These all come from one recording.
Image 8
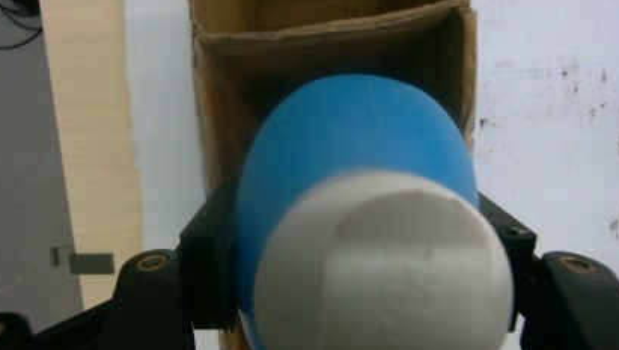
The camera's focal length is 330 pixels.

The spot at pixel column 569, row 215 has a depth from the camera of 27.9 cm.
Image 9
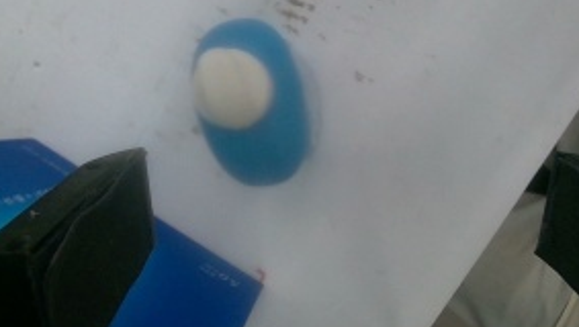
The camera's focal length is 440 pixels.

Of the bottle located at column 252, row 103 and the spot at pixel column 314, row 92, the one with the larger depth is the spot at pixel column 314, row 92.
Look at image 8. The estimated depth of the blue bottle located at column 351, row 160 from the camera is 7.0 cm.
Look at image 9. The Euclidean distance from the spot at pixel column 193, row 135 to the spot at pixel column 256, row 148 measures 18.9 cm.
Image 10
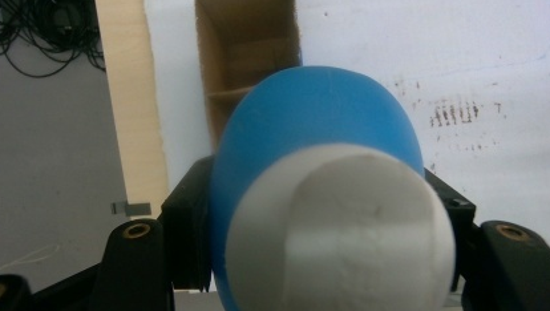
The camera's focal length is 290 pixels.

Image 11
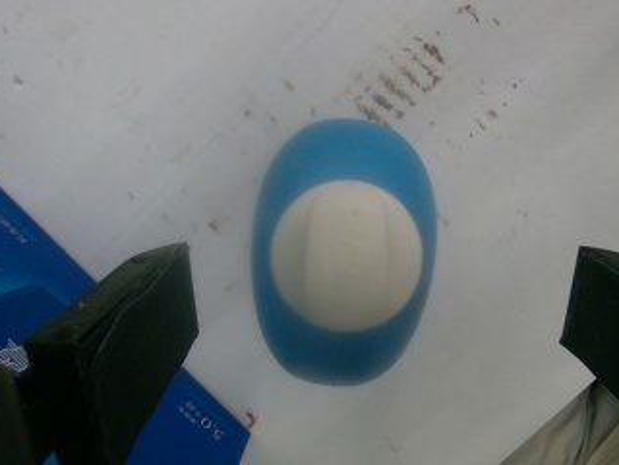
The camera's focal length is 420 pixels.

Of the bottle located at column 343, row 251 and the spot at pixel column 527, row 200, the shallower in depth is the bottle located at column 343, row 251.
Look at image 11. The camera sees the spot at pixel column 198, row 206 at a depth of 27.9 cm.
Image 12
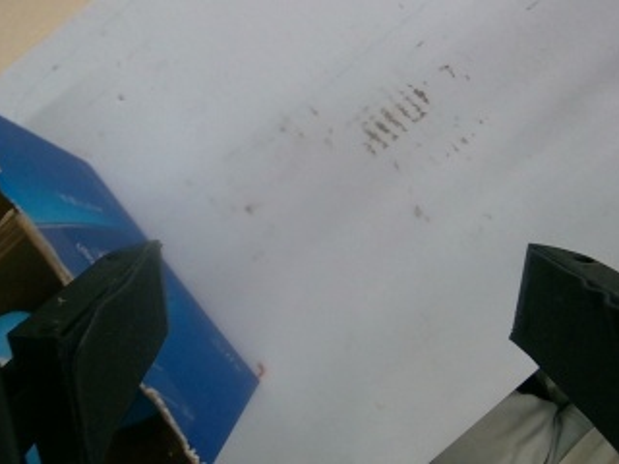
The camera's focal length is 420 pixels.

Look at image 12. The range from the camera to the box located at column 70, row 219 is 23.9 cm.
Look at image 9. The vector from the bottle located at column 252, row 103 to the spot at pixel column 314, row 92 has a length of 18.7 cm.
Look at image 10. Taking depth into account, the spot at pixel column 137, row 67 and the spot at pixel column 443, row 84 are 47.2 cm apart.
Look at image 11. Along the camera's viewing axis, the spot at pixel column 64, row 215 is 28.5 cm out.
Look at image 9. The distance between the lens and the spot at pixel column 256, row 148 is 20.4 cm.
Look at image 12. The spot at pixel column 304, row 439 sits 34.2 cm from the camera.
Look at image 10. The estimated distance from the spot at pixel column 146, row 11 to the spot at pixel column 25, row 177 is 104.1 cm.
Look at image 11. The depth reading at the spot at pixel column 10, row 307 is 21.4 cm.
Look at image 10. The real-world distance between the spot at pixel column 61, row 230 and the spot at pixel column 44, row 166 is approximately 25.4 cm.
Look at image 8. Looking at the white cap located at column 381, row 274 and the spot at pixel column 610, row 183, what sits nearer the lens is the white cap located at column 381, row 274.
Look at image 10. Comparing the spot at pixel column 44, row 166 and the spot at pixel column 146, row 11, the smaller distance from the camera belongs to the spot at pixel column 146, row 11.
